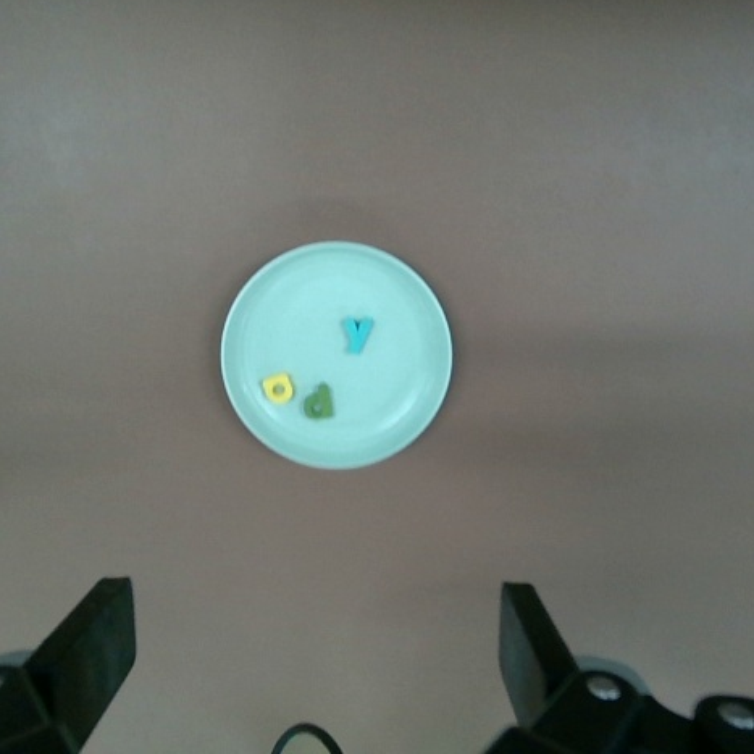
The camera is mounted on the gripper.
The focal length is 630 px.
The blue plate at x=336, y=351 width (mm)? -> 198 mm
